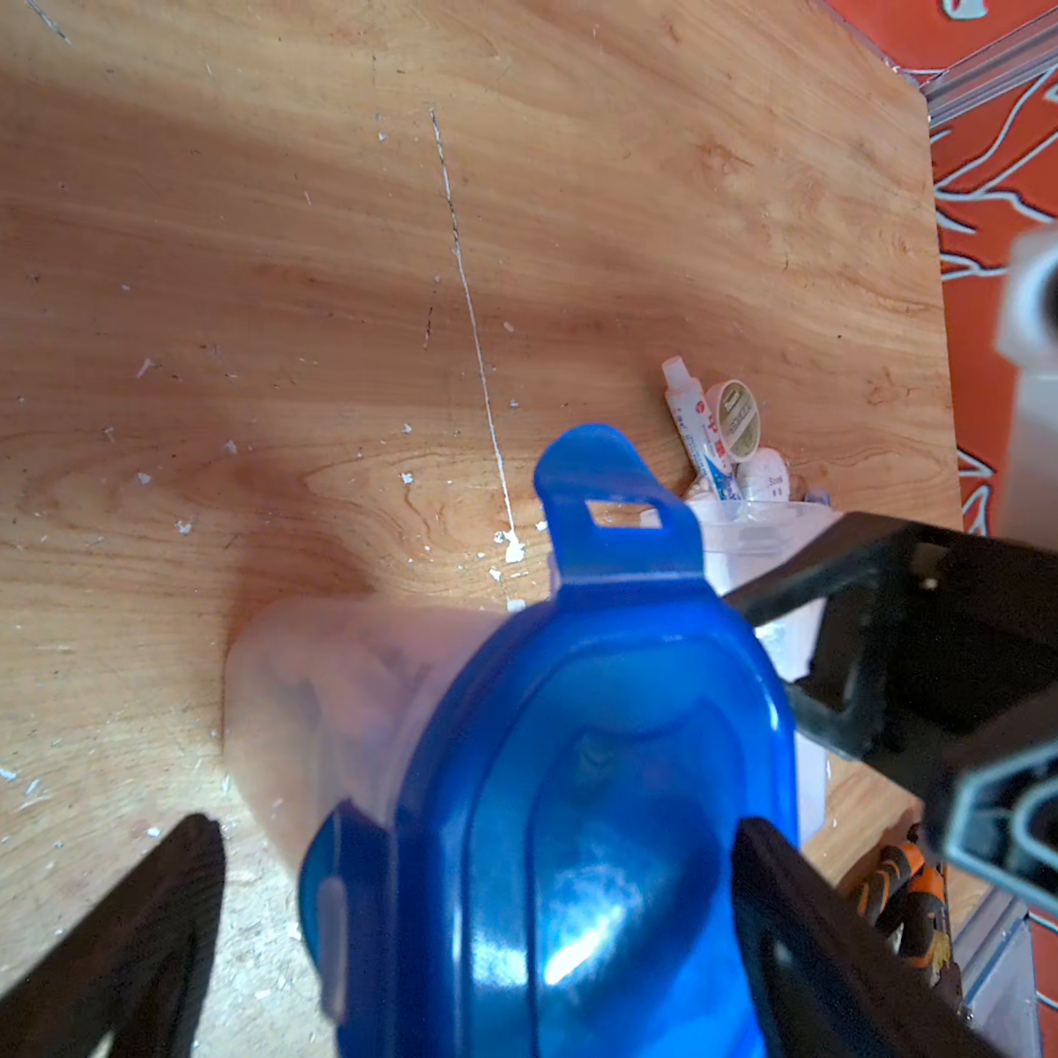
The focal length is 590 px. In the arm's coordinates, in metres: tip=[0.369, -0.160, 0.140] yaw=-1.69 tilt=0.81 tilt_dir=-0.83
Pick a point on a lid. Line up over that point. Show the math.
Lid: pixel (590, 824)
Where the gripper would land: (485, 847)
Error right in the picture ~ 0.005 m
Error up in the picture ~ 0.007 m
Picture right, in the arm's axes = (cos(yaw), sin(yaw)) = (cos(-1.69), sin(-1.69)) = (-0.119, -0.993)
Picture up, in the arm's axes = (-sin(yaw), cos(yaw)) = (0.993, -0.119)
Move = error right * picture right + error up * picture up = 0.005 * (-0.119, -0.993) + 0.007 * (0.993, -0.119) = (0.006, -0.006) m
New position = tip + move = (0.369, -0.160) + (0.006, -0.006) = (0.375, -0.166) m
Length of the move = sqrt(0.006**2 + (-0.006)**2) = 0.008 m
Lined up to begin with (within 0.02 m)? 0.008 < 0.02, so yes
